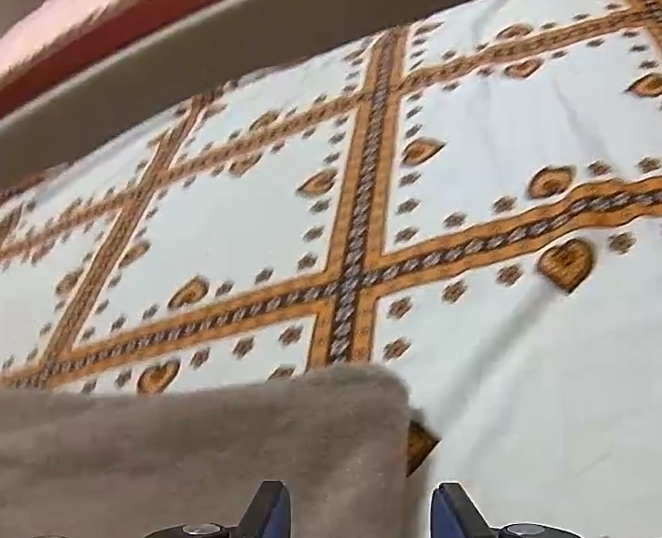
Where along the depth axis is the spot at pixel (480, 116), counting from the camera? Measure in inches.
14.2 in.

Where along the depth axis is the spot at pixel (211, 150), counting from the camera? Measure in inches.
19.1 in.

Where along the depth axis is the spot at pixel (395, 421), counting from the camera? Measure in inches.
8.7 in.

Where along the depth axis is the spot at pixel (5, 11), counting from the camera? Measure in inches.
125.1 in.

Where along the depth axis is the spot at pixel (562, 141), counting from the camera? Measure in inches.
12.3 in.

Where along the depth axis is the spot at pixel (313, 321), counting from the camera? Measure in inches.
11.5 in.

